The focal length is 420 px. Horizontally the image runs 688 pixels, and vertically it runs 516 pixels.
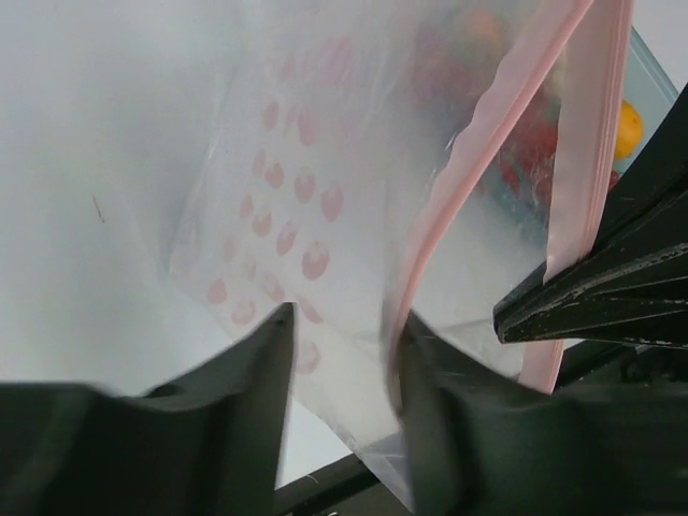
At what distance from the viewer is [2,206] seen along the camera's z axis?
352 mm

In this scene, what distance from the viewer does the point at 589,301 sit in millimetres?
153

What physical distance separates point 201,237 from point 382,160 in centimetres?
20.1

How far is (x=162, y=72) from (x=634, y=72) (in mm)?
516

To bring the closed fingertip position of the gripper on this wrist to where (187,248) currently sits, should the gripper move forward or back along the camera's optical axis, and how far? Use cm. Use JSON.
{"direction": "forward", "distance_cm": 24.7}

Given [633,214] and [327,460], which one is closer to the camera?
[633,214]

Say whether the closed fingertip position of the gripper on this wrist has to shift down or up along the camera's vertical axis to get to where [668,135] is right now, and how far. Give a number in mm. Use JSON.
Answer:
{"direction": "up", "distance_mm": 57}

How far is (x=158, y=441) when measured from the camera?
0.157ft

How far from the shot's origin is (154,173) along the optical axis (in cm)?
38.8

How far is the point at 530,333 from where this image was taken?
16.4cm

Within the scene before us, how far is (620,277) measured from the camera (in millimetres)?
143

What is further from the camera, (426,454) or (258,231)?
(258,231)

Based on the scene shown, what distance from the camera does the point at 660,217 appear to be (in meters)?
0.129

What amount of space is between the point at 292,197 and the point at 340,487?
31.1 cm

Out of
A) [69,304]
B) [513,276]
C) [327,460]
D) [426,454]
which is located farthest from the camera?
[513,276]

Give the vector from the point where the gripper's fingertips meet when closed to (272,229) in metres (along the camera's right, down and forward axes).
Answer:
(-0.073, -0.049, 0.268)

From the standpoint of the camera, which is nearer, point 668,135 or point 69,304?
point 668,135

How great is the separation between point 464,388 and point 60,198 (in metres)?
0.404

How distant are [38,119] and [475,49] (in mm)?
427

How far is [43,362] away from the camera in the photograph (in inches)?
14.19

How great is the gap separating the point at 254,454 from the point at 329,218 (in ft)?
1.184

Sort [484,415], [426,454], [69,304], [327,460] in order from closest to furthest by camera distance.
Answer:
1. [484,415]
2. [426,454]
3. [69,304]
4. [327,460]

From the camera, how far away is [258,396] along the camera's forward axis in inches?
3.29

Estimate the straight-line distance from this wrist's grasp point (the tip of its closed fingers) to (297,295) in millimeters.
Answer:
277

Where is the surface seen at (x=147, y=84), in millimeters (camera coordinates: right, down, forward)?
(-185, -164, 386)

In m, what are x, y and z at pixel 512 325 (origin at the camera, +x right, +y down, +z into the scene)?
(0.065, 0.025, 0.164)

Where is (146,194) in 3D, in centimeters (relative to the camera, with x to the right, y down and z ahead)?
(-18.5, -6.2, 38.6)
